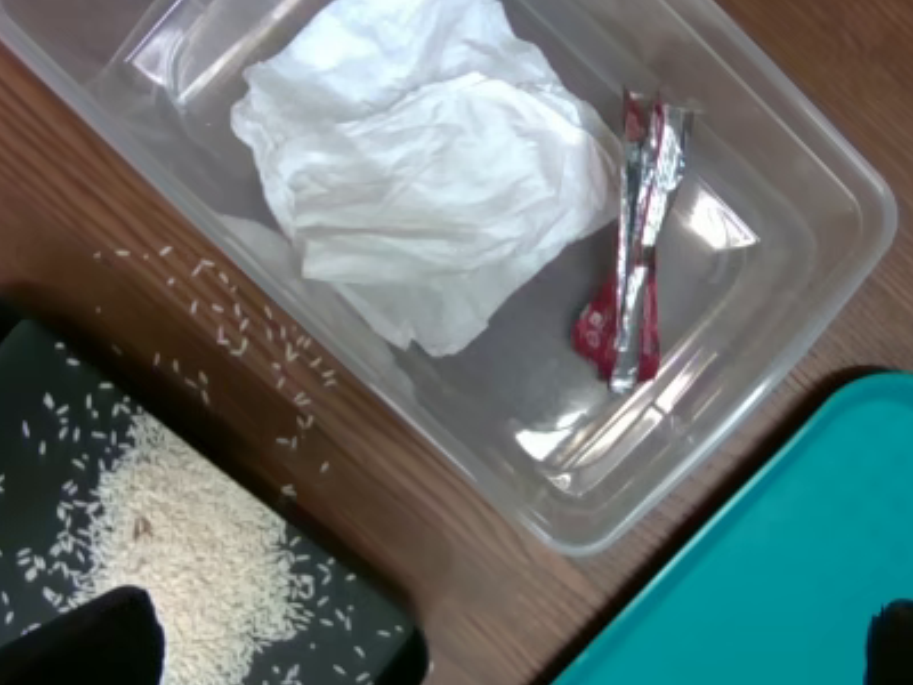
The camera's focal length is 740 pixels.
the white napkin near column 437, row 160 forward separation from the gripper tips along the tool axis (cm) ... 26.4
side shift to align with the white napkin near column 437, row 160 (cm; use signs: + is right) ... -3.7
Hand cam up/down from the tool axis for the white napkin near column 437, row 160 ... up
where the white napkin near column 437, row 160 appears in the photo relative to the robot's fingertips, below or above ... above
